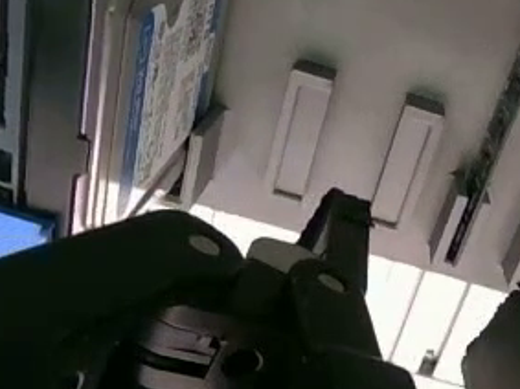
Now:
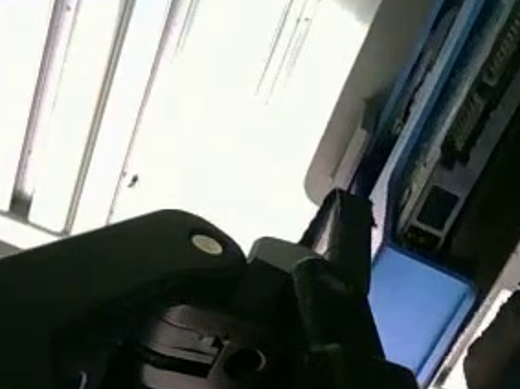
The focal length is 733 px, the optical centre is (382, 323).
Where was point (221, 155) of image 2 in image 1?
hidden
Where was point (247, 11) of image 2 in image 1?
hidden
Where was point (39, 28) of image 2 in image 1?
out of view
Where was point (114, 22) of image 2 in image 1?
out of view
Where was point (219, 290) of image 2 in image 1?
on the gripper
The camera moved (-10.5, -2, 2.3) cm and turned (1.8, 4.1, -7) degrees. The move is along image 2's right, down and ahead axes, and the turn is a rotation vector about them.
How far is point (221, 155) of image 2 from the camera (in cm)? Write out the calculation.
Match in image 1: hidden, so can't triangulate
Depth ≈ 29.6 cm
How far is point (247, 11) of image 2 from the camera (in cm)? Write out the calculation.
Match in image 1: hidden, so can't triangulate
Depth ≈ 26.9 cm
